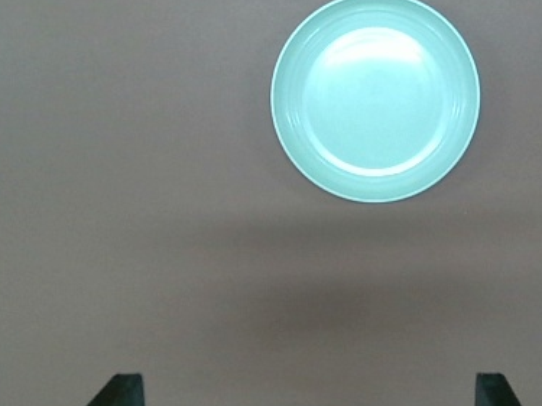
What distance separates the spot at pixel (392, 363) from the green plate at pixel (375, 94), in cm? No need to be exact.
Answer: 28 centimetres.
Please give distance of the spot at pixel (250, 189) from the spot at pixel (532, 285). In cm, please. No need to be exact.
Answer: 31 centimetres.
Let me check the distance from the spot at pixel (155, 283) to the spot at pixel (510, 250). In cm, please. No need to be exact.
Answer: 37 centimetres.
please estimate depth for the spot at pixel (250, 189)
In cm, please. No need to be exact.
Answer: 58 centimetres.
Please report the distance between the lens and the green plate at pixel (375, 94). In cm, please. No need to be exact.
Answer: 54 centimetres.
